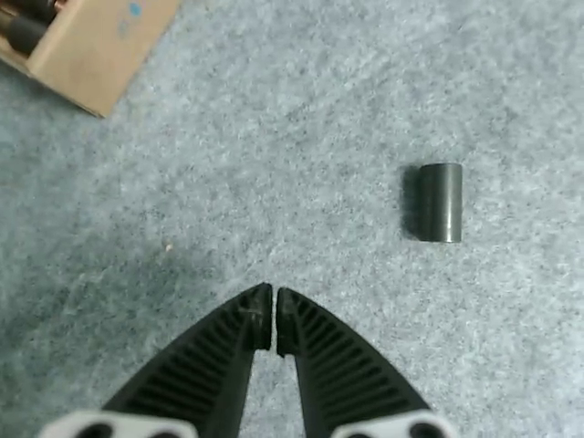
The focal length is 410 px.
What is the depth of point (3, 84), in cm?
20.1
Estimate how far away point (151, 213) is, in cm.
19.5
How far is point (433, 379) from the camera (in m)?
0.187
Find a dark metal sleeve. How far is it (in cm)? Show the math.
Location: (441, 180)
Edge pixels: (440, 163), (440, 241)
Span in the image = 241 - 163 = 78 px
Physical span ≈ 3.3 cm
Depth = focal length × physical span / span in the image = 410 × 3.3 / 78 = 17.3 cm
